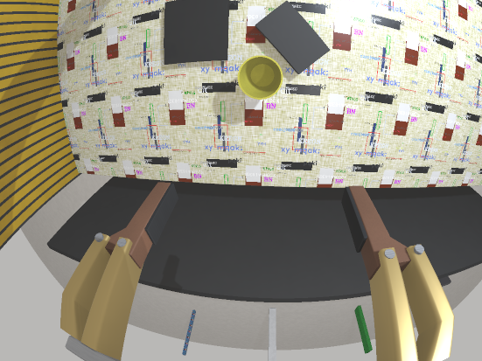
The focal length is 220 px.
Question: how far forward along the tool axis is the cup relative to the finger tips
Options: 38.6cm | 71.4cm
Answer: 38.6cm

Question: How far ahead of the fingertips, in the direction they point, is the box @ (196, 29)?
Options: 38.0cm | 168.5cm | 80.0cm | 354.9cm
Answer: 38.0cm

Question: Is the fingertip distance to the box @ (292, 37) shorter than 58cm?
Options: Yes | No
Answer: Yes

Question: is the box @ (196, 29) left of the jaws
Options: Yes | No
Answer: Yes

Question: How far is the spot at (234, 133) beyond where the jaws currently end, along the gripper axis?
Options: 23.5cm | 14.8cm | 9.3cm | 37.4cm
Answer: 37.4cm

Question: Is the closest approach of the TCP's axis to the cup within 5cm?
Options: Yes | No
Answer: Yes

